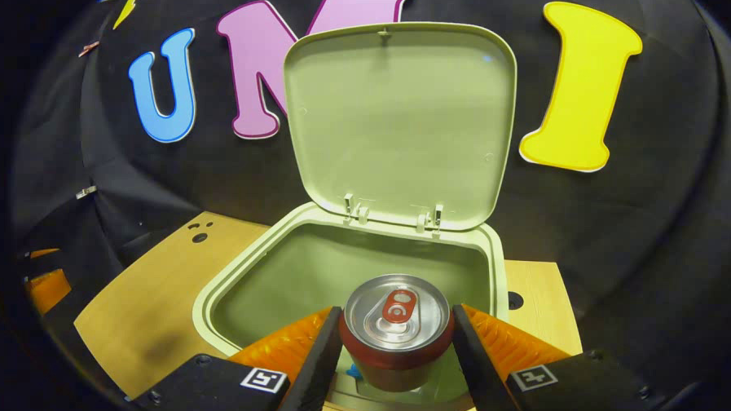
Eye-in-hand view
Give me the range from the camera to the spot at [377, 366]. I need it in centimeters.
10.5
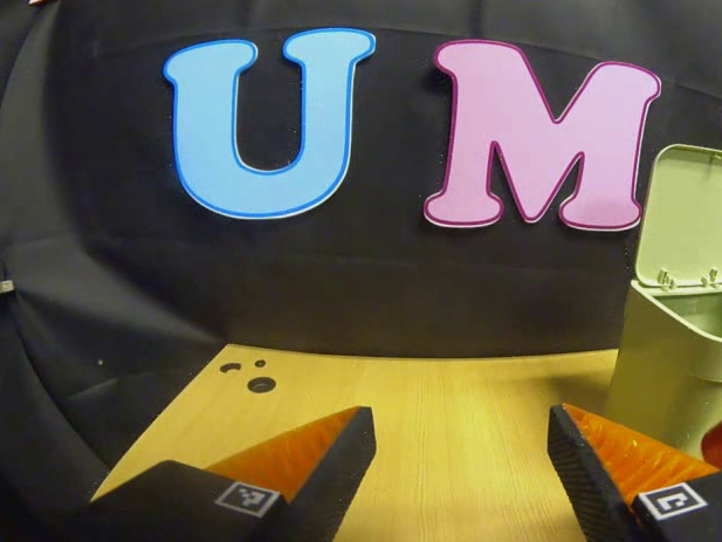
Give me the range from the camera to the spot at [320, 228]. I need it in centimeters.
55.6
